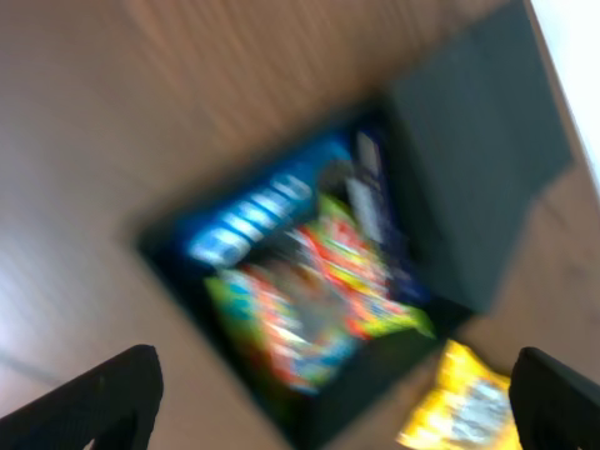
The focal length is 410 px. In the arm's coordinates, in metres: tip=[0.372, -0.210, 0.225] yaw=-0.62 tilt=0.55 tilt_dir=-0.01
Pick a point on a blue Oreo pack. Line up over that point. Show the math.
Blue Oreo pack: at (261, 210)
Where the gripper would land: (201, 237)
Gap right in the picture ~ 0.040 m
Gap up in the picture ~ 0.016 m
Picture right, in the arm's axes = (cos(yaw), sin(yaw)) = (cos(-0.62), sin(-0.62)) = (0.814, -0.581)
Picture up, in the arm's axes = (-sin(yaw), cos(yaw)) = (0.581, 0.814)
Move = gap right * picture right + gap up * picture up = 0.040 * (0.814, -0.581) + 0.016 * (0.581, 0.814) = (0.042, -0.010) m
Target = tip + move = (0.372, -0.210) + (0.042, -0.010) = (0.414, -0.220) m
Distance to move = sqrt(0.042**2 + (-0.010)**2) = 0.043 m
Lined up before the move (within 0.02 m)? 0.043 >= 0.02, so no
